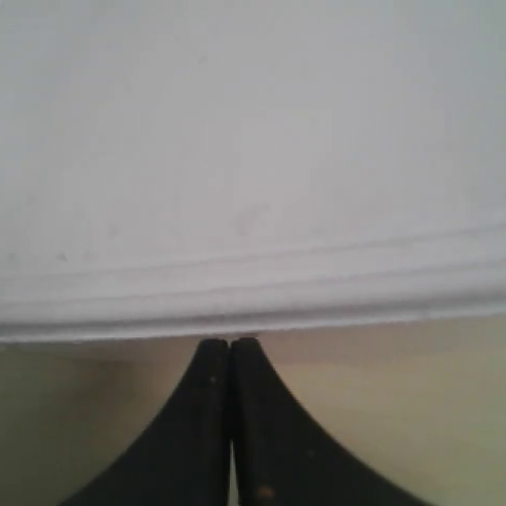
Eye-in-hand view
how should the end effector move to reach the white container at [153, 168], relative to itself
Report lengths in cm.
2.0 centimetres left, 4.1 centimetres up and 3.6 centimetres forward in the gripper frame.
